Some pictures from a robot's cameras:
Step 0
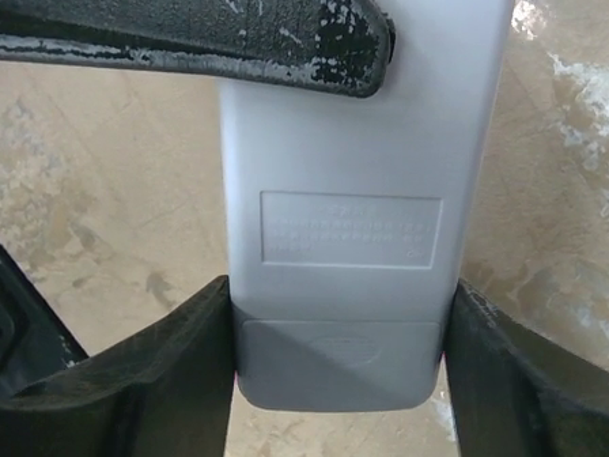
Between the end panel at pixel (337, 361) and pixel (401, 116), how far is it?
It comes to 2.4 inches.
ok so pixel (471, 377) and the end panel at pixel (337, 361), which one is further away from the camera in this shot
the end panel at pixel (337, 361)
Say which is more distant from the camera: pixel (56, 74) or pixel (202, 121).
That would be pixel (56, 74).
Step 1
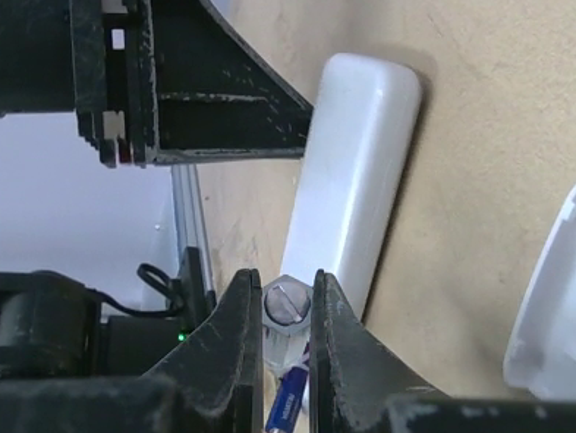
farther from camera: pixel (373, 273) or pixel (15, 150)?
Pixel (15, 150) is the farther one.
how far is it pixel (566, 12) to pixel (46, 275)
The distance is about 13.8 inches.
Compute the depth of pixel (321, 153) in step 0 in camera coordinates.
Pixel (321, 153) in step 0 sits about 4.1 inches away.
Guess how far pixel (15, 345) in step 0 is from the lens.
The depth is 13.2 inches.
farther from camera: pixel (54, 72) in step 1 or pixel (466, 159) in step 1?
It's pixel (54, 72) in step 1.
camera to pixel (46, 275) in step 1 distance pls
Its depth is about 15.2 inches.
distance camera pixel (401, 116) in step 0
Close to 3.9 inches.
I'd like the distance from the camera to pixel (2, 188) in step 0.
13.3 inches or so.
